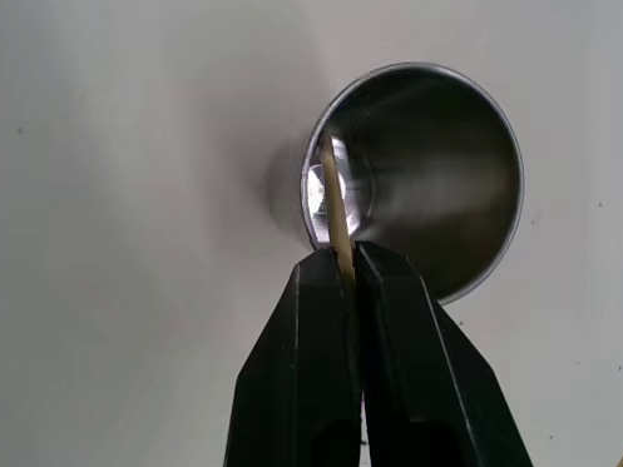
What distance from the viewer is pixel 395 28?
0.758ft

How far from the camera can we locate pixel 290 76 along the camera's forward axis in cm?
21.5

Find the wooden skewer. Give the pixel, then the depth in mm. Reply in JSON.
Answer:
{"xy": [334, 195], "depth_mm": 115}

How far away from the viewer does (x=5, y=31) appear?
17.9 centimetres

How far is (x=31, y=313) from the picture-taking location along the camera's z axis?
0.612ft

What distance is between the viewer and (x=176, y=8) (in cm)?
19.7

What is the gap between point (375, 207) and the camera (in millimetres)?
204

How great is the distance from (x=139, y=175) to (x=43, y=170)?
0.034 metres

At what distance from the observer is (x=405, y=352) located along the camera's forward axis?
0.065m

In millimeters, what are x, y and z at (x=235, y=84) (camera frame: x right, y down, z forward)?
(-32, -63, 207)

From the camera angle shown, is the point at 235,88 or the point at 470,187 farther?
the point at 235,88

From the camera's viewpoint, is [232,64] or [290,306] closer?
[290,306]

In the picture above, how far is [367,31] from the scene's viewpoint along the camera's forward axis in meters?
0.227

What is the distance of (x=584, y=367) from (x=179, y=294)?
232 mm

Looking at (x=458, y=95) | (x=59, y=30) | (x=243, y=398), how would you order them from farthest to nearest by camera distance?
(x=59, y=30), (x=458, y=95), (x=243, y=398)

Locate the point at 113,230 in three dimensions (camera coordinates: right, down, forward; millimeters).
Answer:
(-77, -1, 194)

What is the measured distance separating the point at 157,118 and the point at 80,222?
50 mm

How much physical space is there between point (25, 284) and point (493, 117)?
0.174 m
